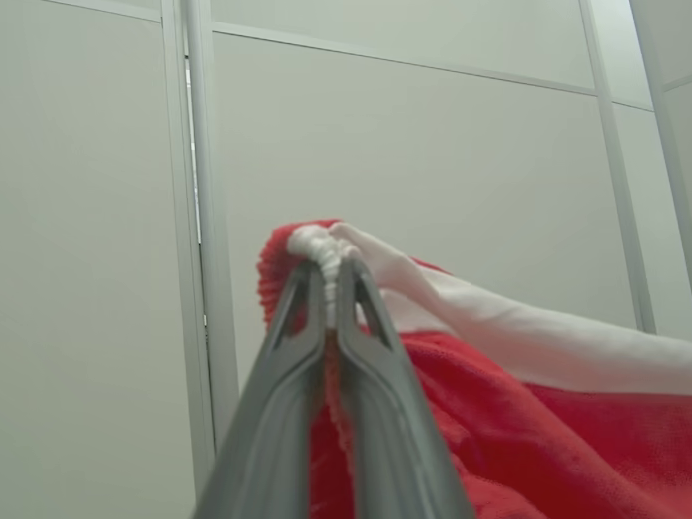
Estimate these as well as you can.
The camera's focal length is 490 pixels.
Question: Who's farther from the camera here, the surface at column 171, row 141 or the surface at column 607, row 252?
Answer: surface at column 607, row 252

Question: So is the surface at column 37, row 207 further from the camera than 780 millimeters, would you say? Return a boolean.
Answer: false

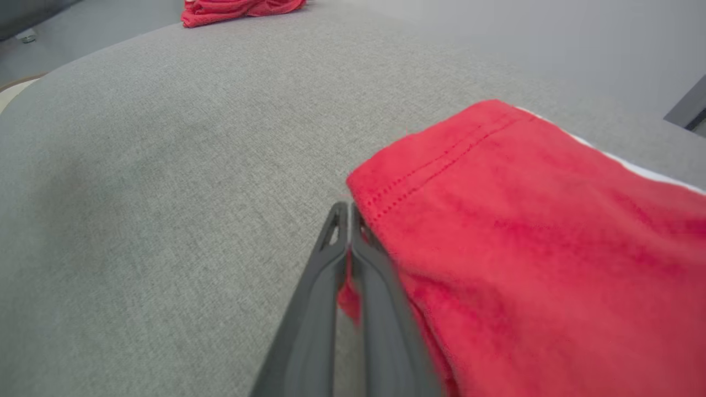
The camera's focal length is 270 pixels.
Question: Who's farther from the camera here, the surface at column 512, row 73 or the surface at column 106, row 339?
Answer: surface at column 512, row 73

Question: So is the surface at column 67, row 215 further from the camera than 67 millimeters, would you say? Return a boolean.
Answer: true

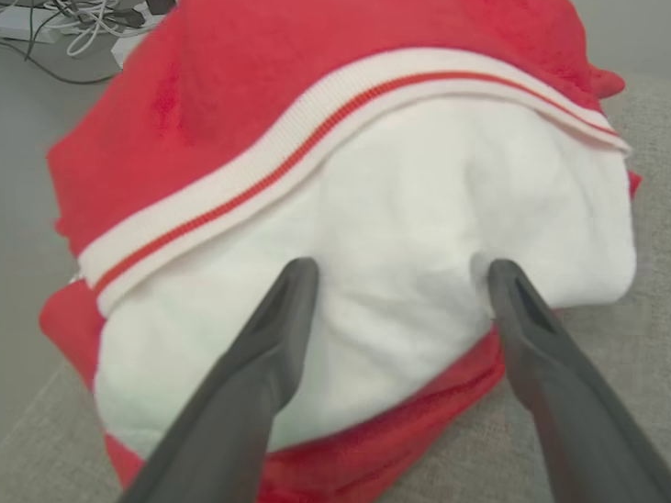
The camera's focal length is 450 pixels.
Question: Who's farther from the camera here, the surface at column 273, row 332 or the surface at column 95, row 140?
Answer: surface at column 95, row 140

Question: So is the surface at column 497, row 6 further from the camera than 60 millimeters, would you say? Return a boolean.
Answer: true

